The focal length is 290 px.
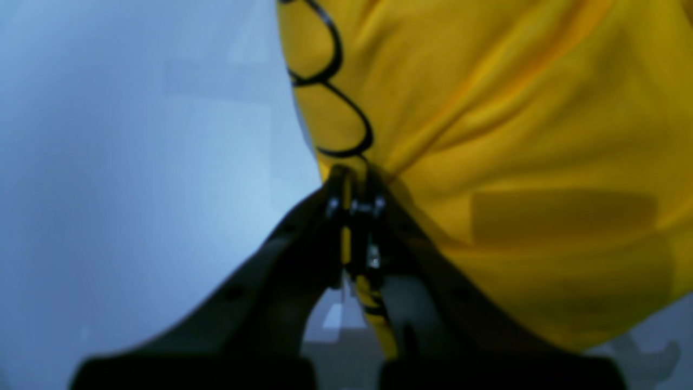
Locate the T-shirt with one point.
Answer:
[515,163]

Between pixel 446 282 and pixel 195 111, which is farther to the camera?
pixel 195 111

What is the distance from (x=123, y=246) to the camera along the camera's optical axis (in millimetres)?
130

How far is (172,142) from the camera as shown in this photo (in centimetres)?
12.5

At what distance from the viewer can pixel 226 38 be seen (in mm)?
121

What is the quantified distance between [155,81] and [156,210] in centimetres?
5.6

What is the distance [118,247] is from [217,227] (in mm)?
49

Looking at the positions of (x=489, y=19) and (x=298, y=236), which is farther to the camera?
(x=489, y=19)

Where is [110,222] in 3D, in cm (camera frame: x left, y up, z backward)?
(10.9, -1.1, -13.1)

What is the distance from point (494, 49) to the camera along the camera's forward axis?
0.376 ft

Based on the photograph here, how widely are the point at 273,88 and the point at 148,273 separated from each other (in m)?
0.097

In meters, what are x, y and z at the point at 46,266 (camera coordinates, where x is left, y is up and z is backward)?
(0.145, -0.033, -0.137)

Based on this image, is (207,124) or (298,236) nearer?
(298,236)

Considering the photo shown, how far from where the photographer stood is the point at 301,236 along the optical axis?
3.22 inches

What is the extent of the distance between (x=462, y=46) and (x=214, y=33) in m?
0.101

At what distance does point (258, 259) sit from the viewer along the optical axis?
0.073m

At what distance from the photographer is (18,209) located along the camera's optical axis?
0.456 ft

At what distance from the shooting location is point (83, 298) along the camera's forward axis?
134 mm
